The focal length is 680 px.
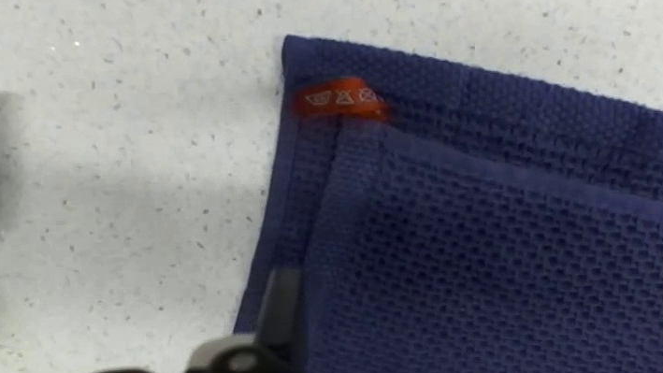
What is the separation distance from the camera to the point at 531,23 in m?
0.23

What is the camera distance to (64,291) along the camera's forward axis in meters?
0.31

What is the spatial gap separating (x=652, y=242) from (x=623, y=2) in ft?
0.28

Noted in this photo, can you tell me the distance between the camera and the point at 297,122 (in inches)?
10.09

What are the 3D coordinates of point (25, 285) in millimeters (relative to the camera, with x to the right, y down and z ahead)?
(-137, 45, 312)

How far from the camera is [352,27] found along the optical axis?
242mm

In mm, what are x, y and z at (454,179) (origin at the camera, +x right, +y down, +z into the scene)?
(45, -3, 251)

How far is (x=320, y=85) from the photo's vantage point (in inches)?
9.43

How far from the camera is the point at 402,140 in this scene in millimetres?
248

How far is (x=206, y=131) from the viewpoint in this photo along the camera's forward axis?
267mm

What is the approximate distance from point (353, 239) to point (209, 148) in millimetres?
66

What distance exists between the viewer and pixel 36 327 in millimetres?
319

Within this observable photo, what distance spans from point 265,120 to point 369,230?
0.191ft

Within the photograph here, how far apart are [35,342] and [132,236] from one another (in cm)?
8.1

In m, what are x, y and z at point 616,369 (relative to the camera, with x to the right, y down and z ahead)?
(0.115, 0.074, 0.269)

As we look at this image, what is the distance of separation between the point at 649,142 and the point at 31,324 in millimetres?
275

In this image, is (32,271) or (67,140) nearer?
(67,140)

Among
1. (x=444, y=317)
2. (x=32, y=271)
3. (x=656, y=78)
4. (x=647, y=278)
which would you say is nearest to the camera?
(x=656, y=78)

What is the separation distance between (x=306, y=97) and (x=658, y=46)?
12.0 centimetres

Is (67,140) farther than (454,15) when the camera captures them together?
Yes

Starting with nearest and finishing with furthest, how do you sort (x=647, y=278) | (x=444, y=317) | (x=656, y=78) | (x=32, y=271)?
(x=656, y=78) → (x=647, y=278) → (x=444, y=317) → (x=32, y=271)

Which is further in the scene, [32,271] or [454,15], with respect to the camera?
[32,271]

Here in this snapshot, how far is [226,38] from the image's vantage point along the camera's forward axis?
25.2 cm
